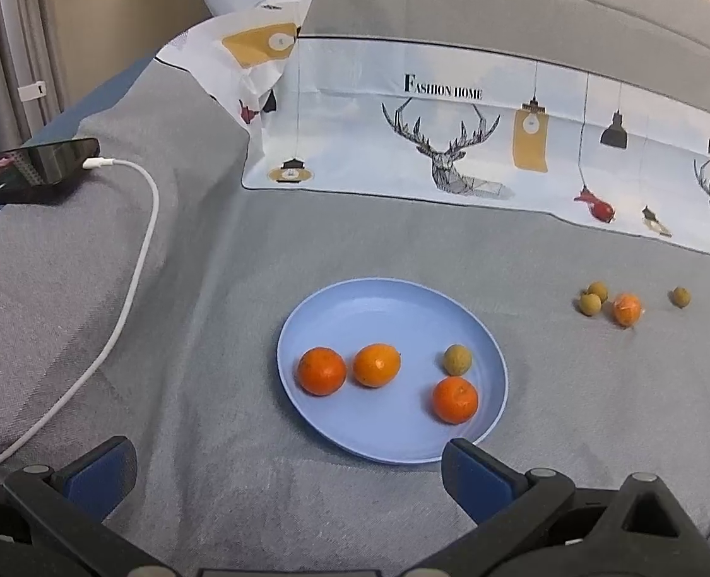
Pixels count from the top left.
Question: I want to know how far pixel [183, 11] is from the camera. Report lengths in centimetres. No need to be exact. Tell me briefly.
Answer: Depth: 73 centimeters.

Question: Please verify whether the lens is less than 20 centimeters from pixel [454, 455]. Reply YES or NO.
Answer: YES.

Question: How far apart are pixel [616, 152] and pixel [179, 231] in real space, point to point? Report lengths in centimetres. No need to be exact. Tell me briefly.
Answer: Around 70 centimeters, point to point.

